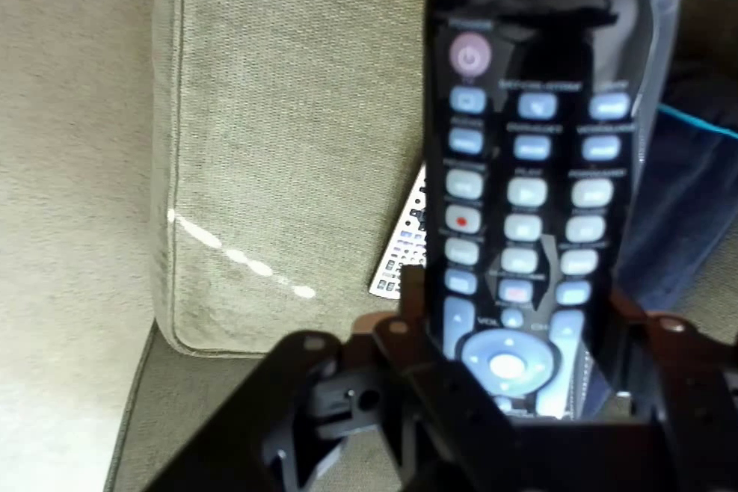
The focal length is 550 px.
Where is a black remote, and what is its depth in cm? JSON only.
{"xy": [552, 23], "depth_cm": 10.5}
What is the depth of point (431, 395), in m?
0.094
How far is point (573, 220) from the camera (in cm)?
12.8
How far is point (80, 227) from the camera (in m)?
1.030
